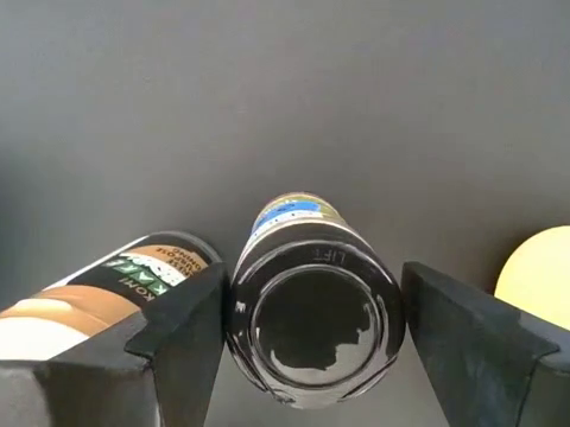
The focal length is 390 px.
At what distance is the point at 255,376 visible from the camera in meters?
0.09

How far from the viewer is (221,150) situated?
197 mm

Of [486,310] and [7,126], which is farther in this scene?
[7,126]

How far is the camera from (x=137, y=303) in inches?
4.62

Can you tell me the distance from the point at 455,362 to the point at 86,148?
19.4 cm

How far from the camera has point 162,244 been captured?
0.17m

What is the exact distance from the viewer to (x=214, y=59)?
190 millimetres

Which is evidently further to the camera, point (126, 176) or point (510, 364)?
point (126, 176)

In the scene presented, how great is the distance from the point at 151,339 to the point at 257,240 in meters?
0.05

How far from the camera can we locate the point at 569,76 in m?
0.19

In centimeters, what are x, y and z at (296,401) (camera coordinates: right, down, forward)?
(0.3, 4.7, 9.4)

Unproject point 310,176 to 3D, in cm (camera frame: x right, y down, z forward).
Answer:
(1.3, -1.9, 19.7)

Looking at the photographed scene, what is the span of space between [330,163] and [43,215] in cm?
15.6

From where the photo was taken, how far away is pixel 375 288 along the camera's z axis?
0.296 ft

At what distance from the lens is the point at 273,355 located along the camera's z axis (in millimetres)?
91

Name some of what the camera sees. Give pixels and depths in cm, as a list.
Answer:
- dark-lidded jar [314, 318]: 9.0 cm

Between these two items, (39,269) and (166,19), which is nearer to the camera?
(166,19)

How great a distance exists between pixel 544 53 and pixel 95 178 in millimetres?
232
